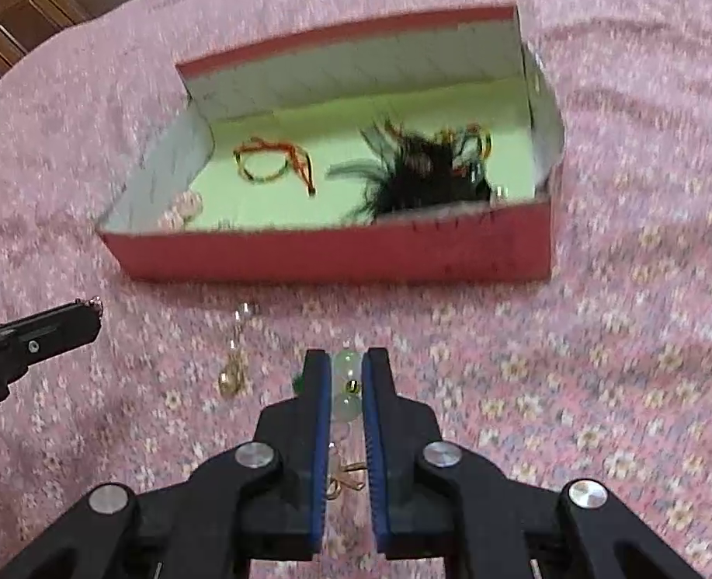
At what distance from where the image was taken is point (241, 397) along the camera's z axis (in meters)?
0.226

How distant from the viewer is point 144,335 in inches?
10.55

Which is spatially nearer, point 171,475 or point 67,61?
point 171,475

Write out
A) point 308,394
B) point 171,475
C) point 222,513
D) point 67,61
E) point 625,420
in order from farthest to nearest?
point 67,61, point 171,475, point 625,420, point 308,394, point 222,513

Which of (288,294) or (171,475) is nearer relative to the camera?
(171,475)

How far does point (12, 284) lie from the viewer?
0.349 metres

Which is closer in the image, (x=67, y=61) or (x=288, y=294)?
(x=288, y=294)

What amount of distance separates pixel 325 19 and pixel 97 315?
1.474ft

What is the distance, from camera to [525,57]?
0.890ft

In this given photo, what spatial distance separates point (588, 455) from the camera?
0.158m

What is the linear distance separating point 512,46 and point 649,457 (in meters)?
0.252

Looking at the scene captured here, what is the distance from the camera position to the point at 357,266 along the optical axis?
234 millimetres

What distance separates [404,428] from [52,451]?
0.239 meters

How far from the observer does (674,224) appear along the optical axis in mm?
198

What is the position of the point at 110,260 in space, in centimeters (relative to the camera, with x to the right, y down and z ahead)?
(-18.4, -1.8, 32.6)

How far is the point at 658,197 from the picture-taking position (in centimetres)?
21.3

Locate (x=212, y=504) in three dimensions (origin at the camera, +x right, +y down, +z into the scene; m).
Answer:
(-0.022, 0.035, 0.069)

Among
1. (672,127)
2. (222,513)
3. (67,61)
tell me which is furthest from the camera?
(67,61)

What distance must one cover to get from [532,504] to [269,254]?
19.3 centimetres

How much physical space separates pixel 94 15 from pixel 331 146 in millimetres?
1215

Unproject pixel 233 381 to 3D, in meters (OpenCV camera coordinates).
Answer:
(-0.061, 0.047, 0.233)

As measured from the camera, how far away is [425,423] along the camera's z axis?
9.5cm

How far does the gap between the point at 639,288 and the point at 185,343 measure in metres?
0.237
